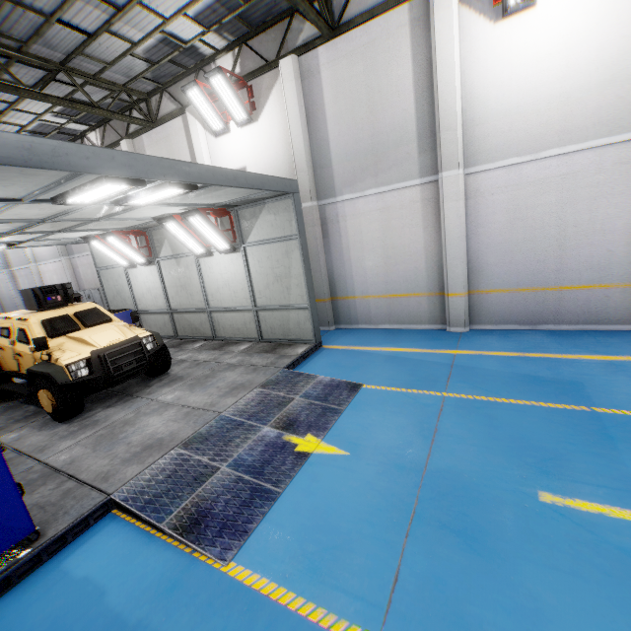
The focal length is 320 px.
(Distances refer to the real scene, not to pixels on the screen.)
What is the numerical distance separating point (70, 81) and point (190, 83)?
4.59 meters

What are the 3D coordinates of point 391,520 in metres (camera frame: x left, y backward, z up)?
(-0.81, -3.36, -2.18)

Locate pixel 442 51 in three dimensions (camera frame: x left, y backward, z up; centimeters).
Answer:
(-286, -713, 596)

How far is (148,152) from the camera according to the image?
496 inches

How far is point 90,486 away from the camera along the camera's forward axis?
14.1 feet

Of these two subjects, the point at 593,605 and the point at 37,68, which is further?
the point at 37,68

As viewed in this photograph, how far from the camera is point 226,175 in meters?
5.94

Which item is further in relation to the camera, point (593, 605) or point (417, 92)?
point (417, 92)

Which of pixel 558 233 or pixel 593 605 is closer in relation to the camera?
pixel 593 605

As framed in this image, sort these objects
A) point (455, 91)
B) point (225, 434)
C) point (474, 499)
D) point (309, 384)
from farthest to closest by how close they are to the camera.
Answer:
point (455, 91) > point (309, 384) > point (225, 434) > point (474, 499)

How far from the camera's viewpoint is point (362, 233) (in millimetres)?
9375

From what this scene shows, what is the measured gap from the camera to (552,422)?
449 centimetres

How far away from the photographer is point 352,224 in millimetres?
9445

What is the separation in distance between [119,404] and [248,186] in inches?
211

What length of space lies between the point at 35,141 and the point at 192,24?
26.3 feet

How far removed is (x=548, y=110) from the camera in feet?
22.1

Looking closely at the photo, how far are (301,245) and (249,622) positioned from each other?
7075 mm

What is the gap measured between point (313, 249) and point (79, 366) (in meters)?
6.72

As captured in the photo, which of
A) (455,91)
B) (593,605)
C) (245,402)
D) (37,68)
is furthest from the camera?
(37,68)

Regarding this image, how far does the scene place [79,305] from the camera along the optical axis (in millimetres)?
7785

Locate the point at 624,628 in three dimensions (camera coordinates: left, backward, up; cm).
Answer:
(-221, -225, -223)

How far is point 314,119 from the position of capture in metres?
9.13

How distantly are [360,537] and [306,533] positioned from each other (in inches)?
22.7
